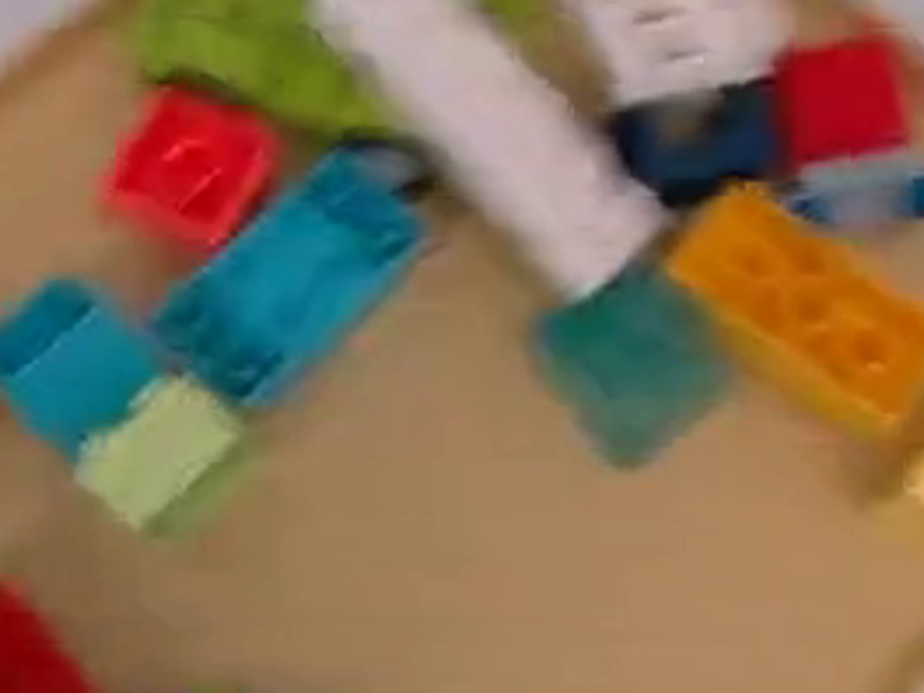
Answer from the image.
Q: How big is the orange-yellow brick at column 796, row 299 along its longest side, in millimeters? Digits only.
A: 67
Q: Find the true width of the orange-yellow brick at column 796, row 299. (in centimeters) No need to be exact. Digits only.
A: 4
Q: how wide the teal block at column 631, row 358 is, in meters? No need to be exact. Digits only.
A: 0.04
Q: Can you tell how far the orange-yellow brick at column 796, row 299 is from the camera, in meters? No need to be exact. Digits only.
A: 0.33
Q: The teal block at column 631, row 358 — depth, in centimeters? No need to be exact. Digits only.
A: 33
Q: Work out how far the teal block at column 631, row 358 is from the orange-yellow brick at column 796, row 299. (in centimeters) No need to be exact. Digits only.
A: 4
